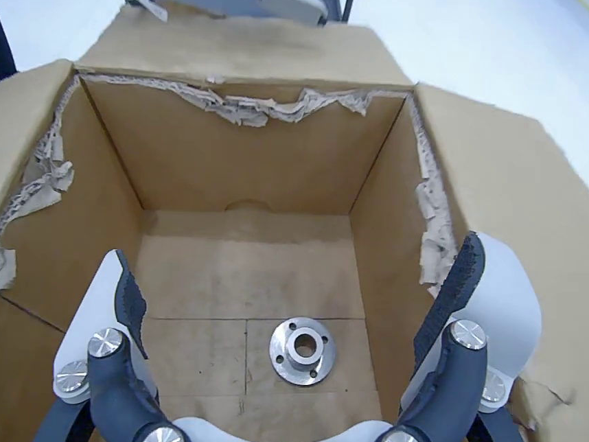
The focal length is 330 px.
[request] Does a 3 centimeters opening suffice to grasp the round metal flange at [301, 344] across its width? Yes or no?
[reply] no
[request] Seen from the camera, which is farther off, the cardboard at [243, 229] or the round metal flange at [301, 344]? Answer in a sentence.
[reply] The cardboard is the more distant one.
[request] What is the Euclidean distance between the cardboard at [243, 229] and the round metal flange at [301, 344]? Answer in a sentence.
[reply] I'd say 12.5 centimeters.
